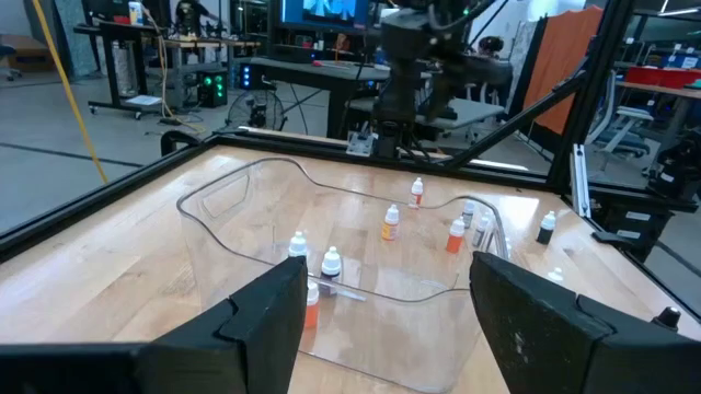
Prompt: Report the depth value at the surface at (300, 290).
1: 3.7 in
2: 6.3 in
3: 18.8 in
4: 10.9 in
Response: 1

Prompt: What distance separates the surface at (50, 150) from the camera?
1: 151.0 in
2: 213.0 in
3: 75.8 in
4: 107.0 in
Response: 4

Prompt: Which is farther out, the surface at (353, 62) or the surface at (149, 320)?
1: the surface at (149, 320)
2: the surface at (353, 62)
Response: 2

